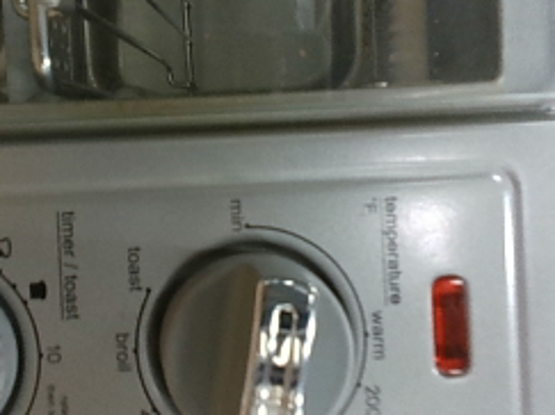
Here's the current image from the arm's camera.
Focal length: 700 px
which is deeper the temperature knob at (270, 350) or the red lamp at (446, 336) The red lamp.
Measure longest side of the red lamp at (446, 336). 2.0 cm.
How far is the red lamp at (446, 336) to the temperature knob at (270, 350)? 4.5 cm.
